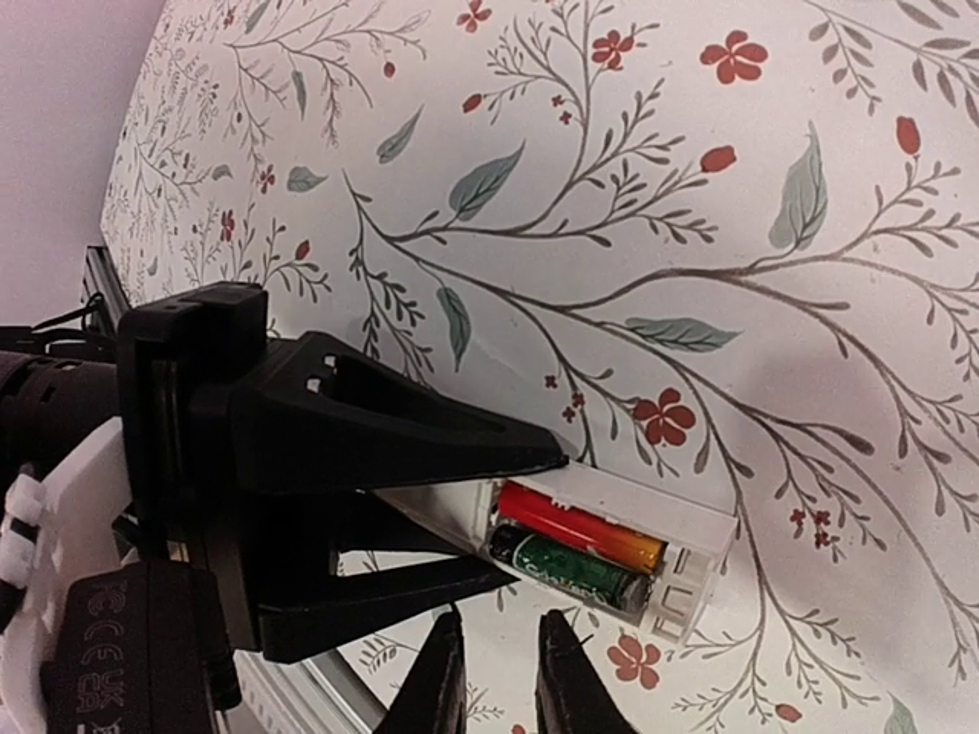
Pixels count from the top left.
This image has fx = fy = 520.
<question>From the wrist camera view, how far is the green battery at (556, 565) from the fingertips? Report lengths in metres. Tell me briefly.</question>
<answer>The distance from the fingertips to the green battery at (556, 565) is 0.029 metres.</answer>
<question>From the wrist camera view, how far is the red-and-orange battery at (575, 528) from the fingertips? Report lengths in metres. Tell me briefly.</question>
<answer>The distance from the fingertips to the red-and-orange battery at (575, 528) is 0.032 metres.</answer>
